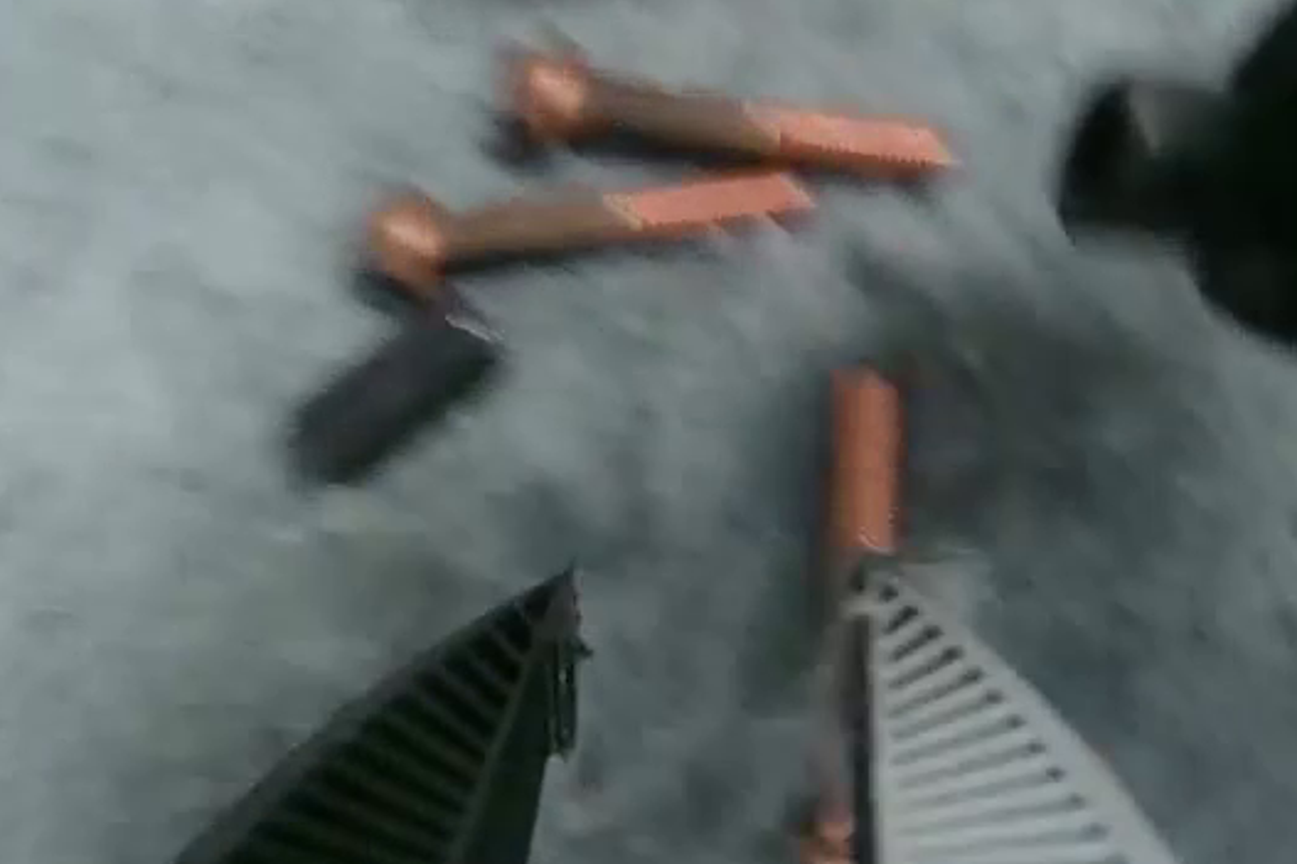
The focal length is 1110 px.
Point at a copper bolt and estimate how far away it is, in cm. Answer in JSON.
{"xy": [562, 102], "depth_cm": 18.6}
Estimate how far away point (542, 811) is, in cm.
16.7
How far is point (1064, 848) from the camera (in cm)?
8.1
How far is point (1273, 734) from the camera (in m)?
0.140
